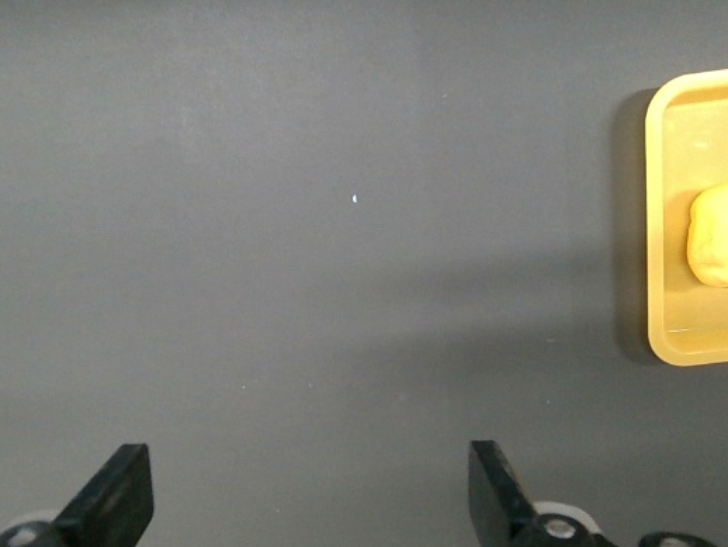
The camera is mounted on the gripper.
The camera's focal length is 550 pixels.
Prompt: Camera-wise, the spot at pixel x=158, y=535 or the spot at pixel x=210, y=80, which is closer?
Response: the spot at pixel x=210, y=80

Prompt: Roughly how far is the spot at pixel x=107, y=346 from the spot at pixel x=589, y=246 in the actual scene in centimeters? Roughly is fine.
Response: about 48 cm

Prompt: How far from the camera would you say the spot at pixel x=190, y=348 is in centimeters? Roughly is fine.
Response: about 54 cm

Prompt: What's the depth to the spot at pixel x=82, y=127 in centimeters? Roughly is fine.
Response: about 49 cm

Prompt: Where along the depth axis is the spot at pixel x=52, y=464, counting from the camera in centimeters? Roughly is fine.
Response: about 56 cm

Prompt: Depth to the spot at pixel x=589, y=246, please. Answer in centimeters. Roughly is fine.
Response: about 53 cm

